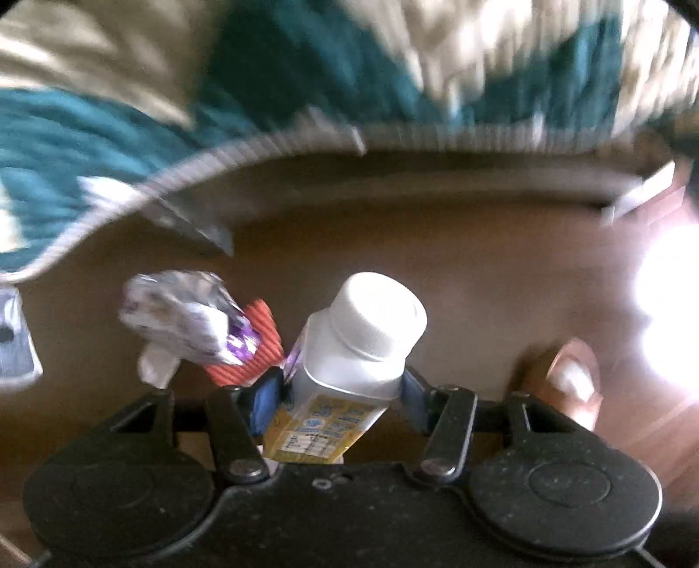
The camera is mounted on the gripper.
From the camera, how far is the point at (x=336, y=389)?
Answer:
0.118 m.
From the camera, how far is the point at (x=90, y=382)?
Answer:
0.350 m.
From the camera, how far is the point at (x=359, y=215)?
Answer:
0.386 m.
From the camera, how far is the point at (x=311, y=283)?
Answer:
0.375 m.
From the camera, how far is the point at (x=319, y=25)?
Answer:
0.086 m.
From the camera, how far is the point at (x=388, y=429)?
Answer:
0.339 m.
